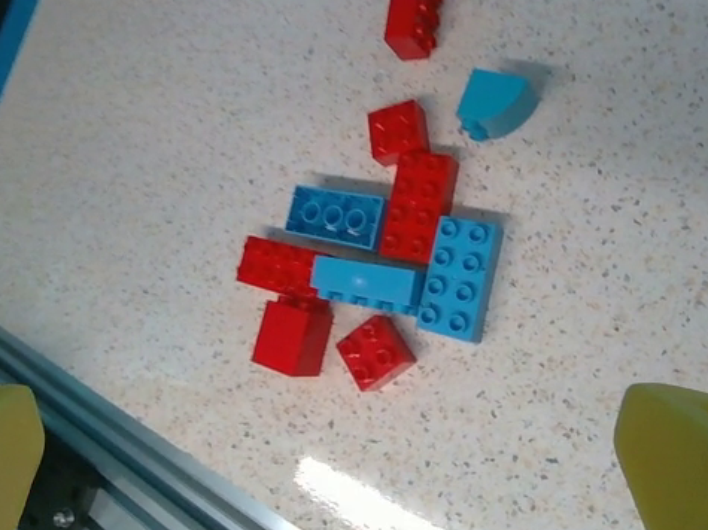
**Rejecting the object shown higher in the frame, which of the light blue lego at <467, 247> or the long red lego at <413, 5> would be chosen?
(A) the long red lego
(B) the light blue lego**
(B) the light blue lego

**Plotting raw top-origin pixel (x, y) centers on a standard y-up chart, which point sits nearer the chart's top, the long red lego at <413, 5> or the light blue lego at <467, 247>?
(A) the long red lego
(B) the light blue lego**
(B) the light blue lego

